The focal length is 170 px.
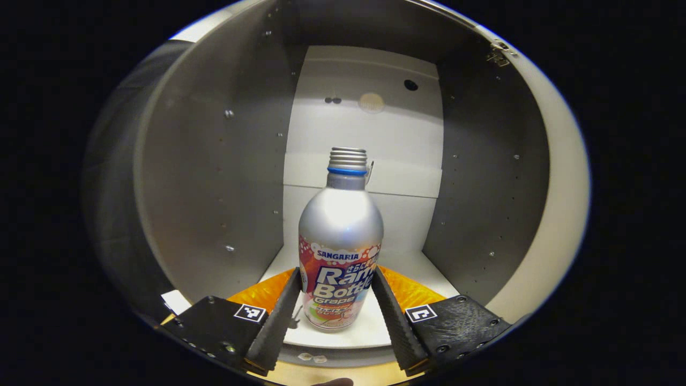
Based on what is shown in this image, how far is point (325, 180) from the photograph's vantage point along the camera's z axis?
0.328m

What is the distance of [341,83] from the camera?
29.7cm

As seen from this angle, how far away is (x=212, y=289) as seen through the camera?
0.354ft

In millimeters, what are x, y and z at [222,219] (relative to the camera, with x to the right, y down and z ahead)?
(-121, 27, 144)

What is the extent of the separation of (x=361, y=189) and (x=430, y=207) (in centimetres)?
30.4

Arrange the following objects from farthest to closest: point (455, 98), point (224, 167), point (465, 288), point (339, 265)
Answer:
point (455, 98) → point (465, 288) → point (224, 167) → point (339, 265)

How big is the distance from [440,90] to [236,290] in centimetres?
58.9

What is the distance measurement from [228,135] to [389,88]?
1.120 feet

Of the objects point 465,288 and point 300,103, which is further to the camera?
point 300,103

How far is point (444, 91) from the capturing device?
0.927 feet

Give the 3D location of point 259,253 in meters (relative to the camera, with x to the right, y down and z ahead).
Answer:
(-0.130, 0.104, 0.235)

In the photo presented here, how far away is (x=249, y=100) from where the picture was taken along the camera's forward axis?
0.150m

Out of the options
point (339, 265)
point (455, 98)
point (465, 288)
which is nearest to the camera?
point (339, 265)

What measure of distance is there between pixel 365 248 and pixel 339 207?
0.030m

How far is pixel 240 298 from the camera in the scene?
3.17 inches

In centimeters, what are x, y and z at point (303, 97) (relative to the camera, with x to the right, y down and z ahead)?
(-8.1, -23.5, 30.0)

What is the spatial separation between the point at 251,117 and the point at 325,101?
19.2cm

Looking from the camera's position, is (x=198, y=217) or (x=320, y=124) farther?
(x=320, y=124)

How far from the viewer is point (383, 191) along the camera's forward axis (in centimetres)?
33.3

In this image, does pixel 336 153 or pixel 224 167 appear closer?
pixel 336 153

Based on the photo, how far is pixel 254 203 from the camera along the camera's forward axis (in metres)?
0.218

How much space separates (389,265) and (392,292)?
25.1cm

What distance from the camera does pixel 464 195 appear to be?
0.809 ft
